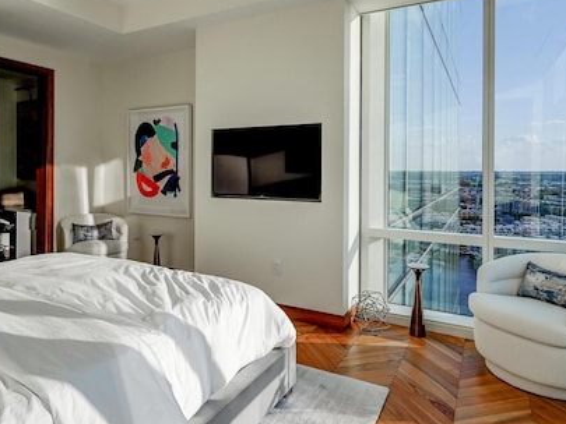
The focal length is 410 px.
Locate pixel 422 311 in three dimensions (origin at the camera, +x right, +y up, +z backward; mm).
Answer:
(1082, -766, -3467)

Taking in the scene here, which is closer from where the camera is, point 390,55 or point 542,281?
point 542,281

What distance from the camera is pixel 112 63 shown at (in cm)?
485

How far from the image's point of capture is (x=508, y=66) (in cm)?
319

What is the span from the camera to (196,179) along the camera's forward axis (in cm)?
399

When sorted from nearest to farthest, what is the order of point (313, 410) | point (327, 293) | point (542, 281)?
point (313, 410) < point (542, 281) < point (327, 293)

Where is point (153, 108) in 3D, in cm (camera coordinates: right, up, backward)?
(-151, 121, -457)

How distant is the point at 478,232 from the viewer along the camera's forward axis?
3.41 m

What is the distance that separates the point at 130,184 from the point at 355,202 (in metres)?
2.77

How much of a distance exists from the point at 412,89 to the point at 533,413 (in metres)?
2.40

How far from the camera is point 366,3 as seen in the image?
3300 millimetres

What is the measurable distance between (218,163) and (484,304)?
2.37 meters

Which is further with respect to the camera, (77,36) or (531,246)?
(77,36)

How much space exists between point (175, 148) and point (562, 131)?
137 inches

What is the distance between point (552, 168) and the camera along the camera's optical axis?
3153mm

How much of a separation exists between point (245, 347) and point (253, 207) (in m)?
1.86

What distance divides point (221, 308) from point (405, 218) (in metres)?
2.23

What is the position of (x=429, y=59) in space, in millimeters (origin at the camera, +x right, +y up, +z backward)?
(1235, 1312, -3509)

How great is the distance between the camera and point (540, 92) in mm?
3131

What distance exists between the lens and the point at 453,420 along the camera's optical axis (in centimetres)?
234

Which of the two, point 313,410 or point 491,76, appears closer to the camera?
point 313,410

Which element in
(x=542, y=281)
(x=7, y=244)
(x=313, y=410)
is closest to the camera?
(x=313, y=410)

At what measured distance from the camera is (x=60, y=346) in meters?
1.39
